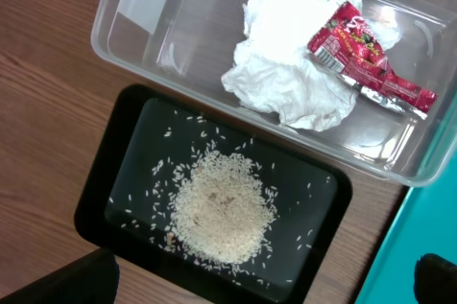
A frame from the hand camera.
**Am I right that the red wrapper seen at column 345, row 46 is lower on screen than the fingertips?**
No.

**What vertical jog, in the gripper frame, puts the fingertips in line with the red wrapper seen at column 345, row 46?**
34 millimetres up.

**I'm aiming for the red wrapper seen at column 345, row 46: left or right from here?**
Right.

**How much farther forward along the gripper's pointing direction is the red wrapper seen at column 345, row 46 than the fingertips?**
Around 260 millimetres.

